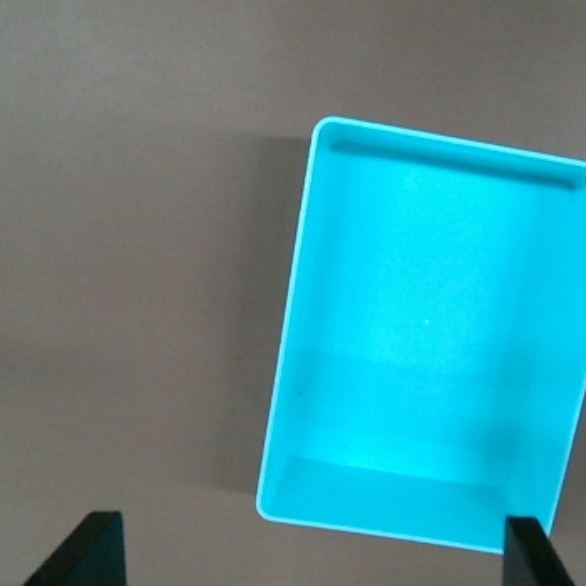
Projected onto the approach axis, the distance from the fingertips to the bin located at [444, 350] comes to 16.8 inches.
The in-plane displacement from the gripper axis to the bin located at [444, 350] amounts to 3.5 inches to the right and 1.6 inches down.
